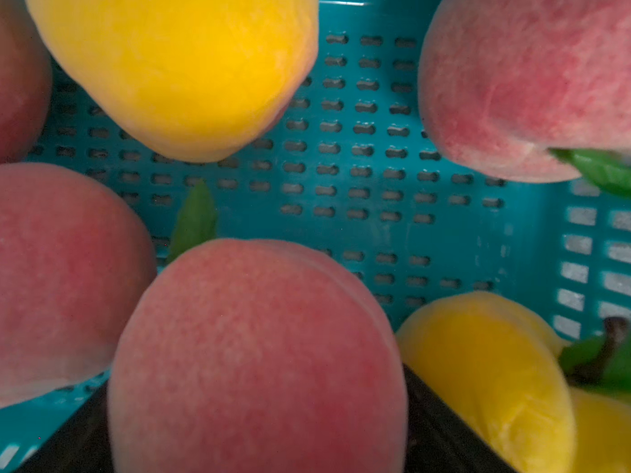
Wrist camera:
Query: Tell which is farther away: the basket at (424, 236) or the spot at (191, 7).
Result: The basket at (424, 236) is the farther one.
Query: What's the camera depth reading for the spot at (241, 12)? Give it in millimeters. No need to be exact.
Result: 59mm, roughly.
Query: How much distance separates the camera from the spot at (529, 291)? Give it in millimeters. No need to be exact.
Result: I'd estimate 158mm.
Query: Now find how far the basket at (424, 236) is from the spot at (60, 268). Give it in millimeters. No need to be exact.
Result: Somewhere around 139mm.
